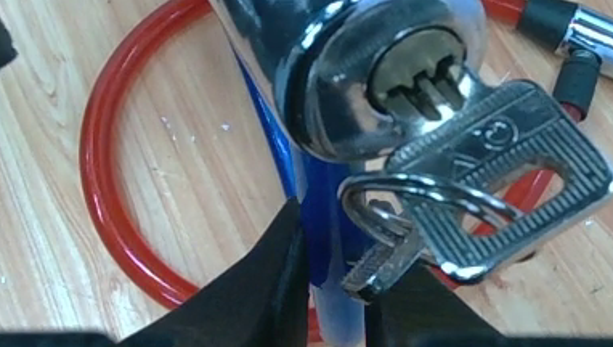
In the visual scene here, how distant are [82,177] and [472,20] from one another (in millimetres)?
237

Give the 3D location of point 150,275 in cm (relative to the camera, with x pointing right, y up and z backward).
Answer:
(-5.7, -3.7, -26.5)

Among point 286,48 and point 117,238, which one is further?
point 117,238

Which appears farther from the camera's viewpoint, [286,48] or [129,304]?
[129,304]

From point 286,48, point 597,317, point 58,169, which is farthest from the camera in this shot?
point 58,169

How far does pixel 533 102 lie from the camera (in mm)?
66

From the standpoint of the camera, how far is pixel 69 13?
12.50 inches

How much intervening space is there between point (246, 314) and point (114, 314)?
19.7 centimetres

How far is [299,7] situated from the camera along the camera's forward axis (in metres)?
0.07

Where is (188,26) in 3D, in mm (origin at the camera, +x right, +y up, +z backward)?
(-53, 67, -315)

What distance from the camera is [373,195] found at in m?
0.08

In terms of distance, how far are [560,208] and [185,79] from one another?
25.8 cm

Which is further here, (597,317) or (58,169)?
(58,169)

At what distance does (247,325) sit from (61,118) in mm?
240

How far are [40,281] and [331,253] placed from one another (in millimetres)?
186

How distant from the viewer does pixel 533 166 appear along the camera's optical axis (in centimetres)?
6.5

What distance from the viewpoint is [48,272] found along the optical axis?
0.28 m

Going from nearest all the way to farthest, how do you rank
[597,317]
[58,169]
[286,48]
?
1. [286,48]
2. [597,317]
3. [58,169]

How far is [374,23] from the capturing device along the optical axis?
2.62 inches

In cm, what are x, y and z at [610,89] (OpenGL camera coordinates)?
(14.1, 3.9, -30.5)

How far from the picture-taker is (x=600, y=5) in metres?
0.32

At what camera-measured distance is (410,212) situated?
2.71 inches

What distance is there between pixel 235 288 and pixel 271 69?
0.121 ft
